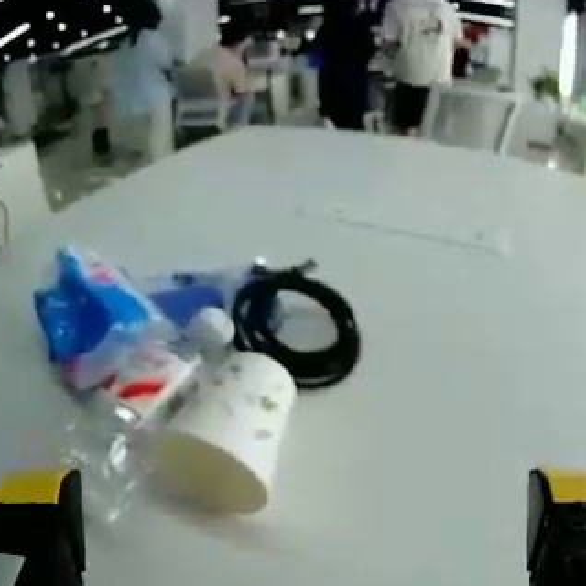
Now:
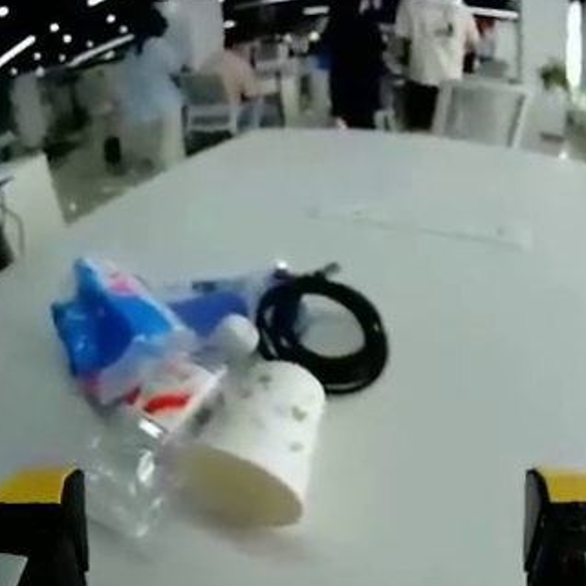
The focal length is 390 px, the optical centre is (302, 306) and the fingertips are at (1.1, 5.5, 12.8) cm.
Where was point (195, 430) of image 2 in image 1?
[167, 416]
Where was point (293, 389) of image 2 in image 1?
[263, 379]
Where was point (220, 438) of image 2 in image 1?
[191, 424]
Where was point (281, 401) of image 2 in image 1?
[250, 391]
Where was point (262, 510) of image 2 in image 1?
[230, 496]
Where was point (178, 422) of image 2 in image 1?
[152, 408]
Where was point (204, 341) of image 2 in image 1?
[181, 331]
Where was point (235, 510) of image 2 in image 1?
[204, 495]
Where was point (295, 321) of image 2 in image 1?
[270, 316]
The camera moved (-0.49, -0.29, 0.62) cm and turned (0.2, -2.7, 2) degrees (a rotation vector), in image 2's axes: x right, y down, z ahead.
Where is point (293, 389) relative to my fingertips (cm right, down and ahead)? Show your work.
Match in image 1: (263, 379)
Lens distortion: small
Corrected for the turn = (263, 379) rotated by (-0.2, 2.7, -2) degrees = (284, 381)
Parallax in x = 284 - 293 = -9 px, too small to triangulate
Depth by eye ≈ 21.4 cm
Right of the camera = (x - centre x) · depth / focal length = (293 - 302) · 21.4 / 390 = -0.5 cm
Down from the camera = (y - centre y) · depth / focal length = (389 - 306) · 21.4 / 390 = 4.6 cm
From the fingertips = (right, down, depth) - fingertips = (-0.5, 4.6, 21.4) - (1.1, 5.5, 12.8) = (-1.6, -0.9, 8.6) cm
Would closing now pinch that exact spot? no
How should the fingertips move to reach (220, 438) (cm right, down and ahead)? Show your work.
Match in image 1: (191, 424)
Lens distortion: too large to triangulate
Depth by eye ≈ 17.4 cm
Right of the camera ≈ -3.9 cm
Down from the camera ≈ 6.3 cm
From the fingertips = (right, down, depth) - fingertips = (-3.9, 6.3, 17.4) - (1.1, 5.5, 12.8) = (-5.0, 0.8, 4.6) cm
Would closing now pinch that exact spot? no
